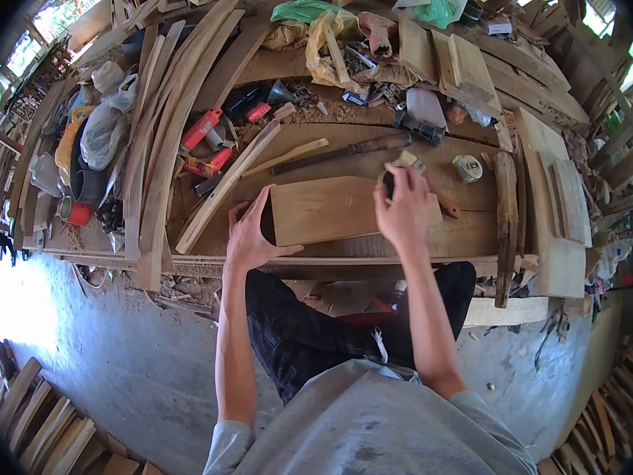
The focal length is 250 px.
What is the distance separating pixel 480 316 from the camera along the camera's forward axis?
101.2 centimetres

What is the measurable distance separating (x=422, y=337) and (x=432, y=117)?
1.640 feet

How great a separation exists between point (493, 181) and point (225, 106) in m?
0.682

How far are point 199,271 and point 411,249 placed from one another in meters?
0.745

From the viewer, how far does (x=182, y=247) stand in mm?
434

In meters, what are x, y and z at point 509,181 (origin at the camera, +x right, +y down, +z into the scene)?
(0.464, -0.139, 0.442)

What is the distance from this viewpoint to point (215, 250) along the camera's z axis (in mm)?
468

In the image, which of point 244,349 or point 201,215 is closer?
point 244,349

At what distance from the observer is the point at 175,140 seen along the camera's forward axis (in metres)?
0.432

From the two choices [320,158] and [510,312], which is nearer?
[320,158]

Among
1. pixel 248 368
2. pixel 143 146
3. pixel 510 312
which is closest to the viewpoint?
pixel 248 368

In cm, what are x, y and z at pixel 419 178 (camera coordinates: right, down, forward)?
(18.8, -10.9, 41.1)

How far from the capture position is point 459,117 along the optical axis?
0.520 meters

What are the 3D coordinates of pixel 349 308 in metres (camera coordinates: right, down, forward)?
(0.144, 0.312, 1.032)

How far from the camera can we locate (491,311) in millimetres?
1002

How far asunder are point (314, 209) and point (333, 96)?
321 millimetres

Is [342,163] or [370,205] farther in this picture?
[342,163]

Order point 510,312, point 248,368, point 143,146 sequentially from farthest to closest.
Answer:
point 510,312, point 143,146, point 248,368

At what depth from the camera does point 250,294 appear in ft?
1.860

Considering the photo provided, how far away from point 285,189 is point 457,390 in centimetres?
45.8

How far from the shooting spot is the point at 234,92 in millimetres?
490

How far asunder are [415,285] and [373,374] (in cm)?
18.4

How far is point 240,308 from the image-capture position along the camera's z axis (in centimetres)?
39.7
